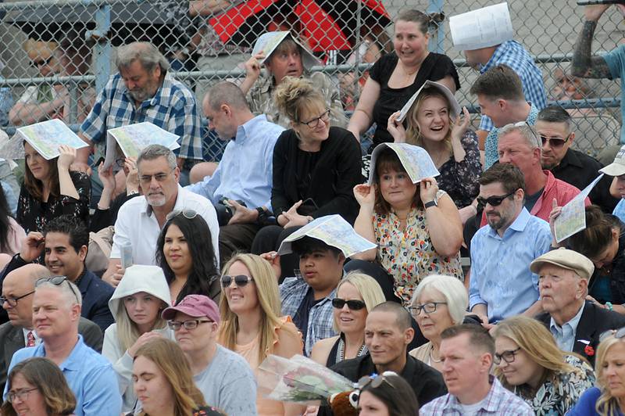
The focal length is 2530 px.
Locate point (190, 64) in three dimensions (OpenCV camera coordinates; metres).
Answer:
(-1.08, -1.27, 22.39)

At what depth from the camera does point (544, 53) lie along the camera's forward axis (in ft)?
72.6

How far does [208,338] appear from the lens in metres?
13.2

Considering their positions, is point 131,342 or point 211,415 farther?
point 131,342

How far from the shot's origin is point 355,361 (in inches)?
511

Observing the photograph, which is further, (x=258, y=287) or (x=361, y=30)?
(x=361, y=30)

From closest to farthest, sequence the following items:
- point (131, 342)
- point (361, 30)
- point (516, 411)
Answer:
point (516, 411) → point (131, 342) → point (361, 30)

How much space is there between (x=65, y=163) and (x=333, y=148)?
213 centimetres

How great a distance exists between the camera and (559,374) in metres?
12.5

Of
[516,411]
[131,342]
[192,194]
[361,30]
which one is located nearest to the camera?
[516,411]

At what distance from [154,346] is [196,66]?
33.4 feet

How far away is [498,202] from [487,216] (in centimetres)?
24

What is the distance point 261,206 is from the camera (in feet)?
61.8

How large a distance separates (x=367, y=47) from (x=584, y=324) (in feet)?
24.3

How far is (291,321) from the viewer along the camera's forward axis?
1472cm

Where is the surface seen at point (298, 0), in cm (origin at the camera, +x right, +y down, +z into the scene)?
(-12, -171, 2087)

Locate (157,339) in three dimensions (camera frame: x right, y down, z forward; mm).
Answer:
(-749, 636, 12203)

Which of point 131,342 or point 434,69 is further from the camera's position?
point 434,69

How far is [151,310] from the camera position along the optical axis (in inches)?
570

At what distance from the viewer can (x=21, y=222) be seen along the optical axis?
19.1m

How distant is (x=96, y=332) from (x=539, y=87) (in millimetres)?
5452

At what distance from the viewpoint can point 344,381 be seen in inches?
468

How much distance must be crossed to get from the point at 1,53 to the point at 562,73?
5653 mm
